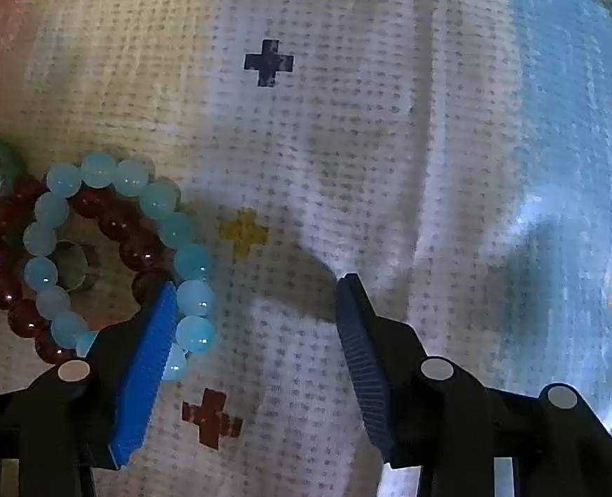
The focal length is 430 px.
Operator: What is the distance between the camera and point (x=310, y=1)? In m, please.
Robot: 0.132 m
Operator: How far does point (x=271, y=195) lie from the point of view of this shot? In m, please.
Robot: 0.128 m
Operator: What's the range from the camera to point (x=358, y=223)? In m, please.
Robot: 0.127 m
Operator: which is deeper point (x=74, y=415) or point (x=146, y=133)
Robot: point (x=146, y=133)
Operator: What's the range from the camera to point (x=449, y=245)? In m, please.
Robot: 0.125 m
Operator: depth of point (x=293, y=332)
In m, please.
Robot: 0.124 m
